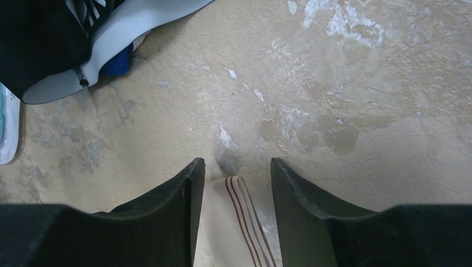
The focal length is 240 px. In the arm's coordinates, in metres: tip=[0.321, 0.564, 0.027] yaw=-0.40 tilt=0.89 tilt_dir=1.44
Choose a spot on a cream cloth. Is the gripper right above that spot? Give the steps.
Cream cloth: at (228, 217)
Spot straight below the gripper: (242, 159)
Error right in the image ~ -0.010 m
Error up in the image ~ -0.040 m
Image right, in the arm's axes = (cos(yaw), sin(yaw)) = (cos(-0.40), sin(-0.40)) = (0.921, -0.389)
Image up, in the arm's axes = (-sin(yaw), cos(yaw)) = (0.389, 0.921)
Move = error right * image right + error up * image up = -0.010 * (0.921, -0.389) + (-0.040) * (0.389, 0.921) = (-0.025, -0.033) m
New position = tip + move = (0.321, 0.564) + (-0.025, -0.033) = (0.296, 0.531) m
Length of the move = sqrt((-0.025)**2 + (-0.033)**2) = 0.041 m
Lined up (within 0.02 m)? 0.041 >= 0.02, so no
